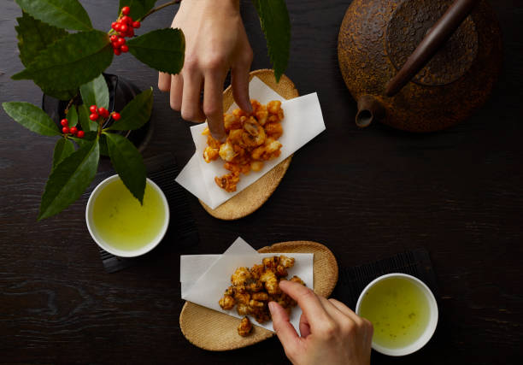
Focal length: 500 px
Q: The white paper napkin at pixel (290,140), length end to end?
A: 17.5 centimeters end to end.
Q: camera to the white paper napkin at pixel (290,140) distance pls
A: The depth is 55.1 centimeters.
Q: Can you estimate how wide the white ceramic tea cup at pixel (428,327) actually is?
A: 8.4 centimeters or so.
